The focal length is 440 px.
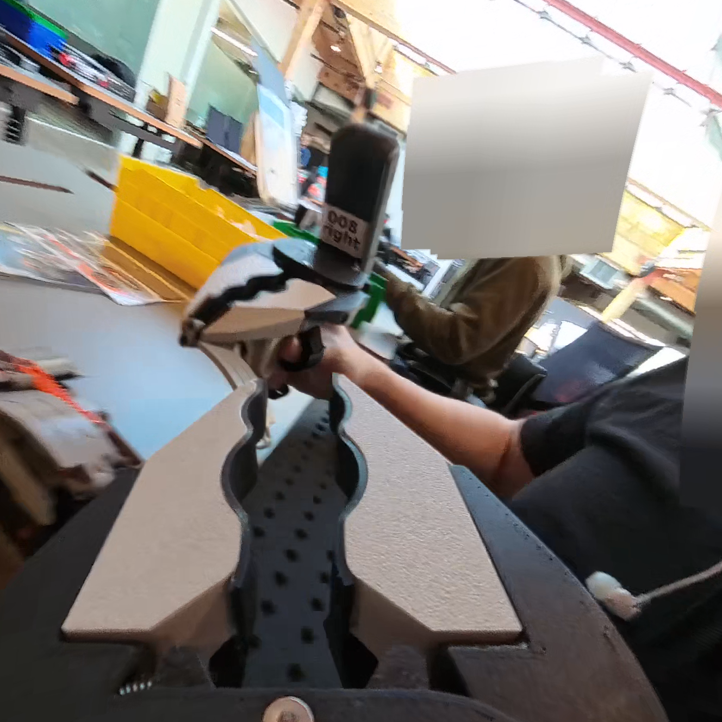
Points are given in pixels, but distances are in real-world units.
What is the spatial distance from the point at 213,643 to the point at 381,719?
0.106ft

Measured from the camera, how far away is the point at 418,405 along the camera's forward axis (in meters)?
0.427

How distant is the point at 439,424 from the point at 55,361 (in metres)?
0.330

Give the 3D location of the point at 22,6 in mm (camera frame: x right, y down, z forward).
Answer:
(-1601, -1630, 2089)

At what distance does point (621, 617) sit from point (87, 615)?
228 mm

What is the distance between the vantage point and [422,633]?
0.060 meters

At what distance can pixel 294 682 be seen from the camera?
0.564ft

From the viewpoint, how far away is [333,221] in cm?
33.4

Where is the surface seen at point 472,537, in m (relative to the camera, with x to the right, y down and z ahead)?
(0.019, 0.032, 0.078)

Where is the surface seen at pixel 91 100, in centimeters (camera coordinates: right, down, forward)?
(-139.5, -130.2, 226.2)

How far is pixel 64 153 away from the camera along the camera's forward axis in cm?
391.4

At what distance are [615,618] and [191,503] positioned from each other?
0.700 feet

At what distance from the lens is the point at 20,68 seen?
1.864 m

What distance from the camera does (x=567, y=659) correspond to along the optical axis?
5.9 centimetres

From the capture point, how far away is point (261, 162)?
1.368 metres

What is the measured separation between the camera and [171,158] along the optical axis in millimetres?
4863

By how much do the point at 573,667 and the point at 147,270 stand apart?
616 mm
